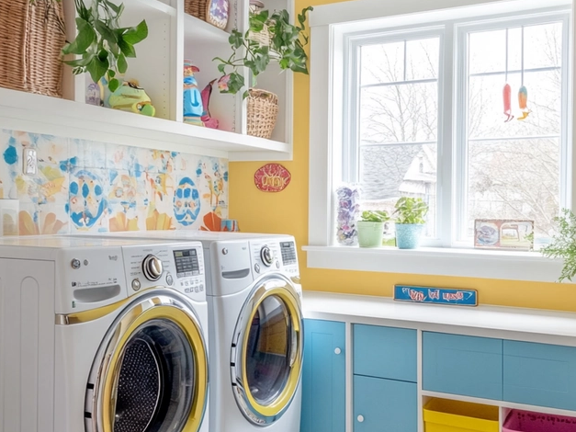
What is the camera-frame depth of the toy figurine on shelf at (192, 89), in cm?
280.5
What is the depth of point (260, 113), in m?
3.238
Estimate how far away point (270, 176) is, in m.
3.527
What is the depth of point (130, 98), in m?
2.479
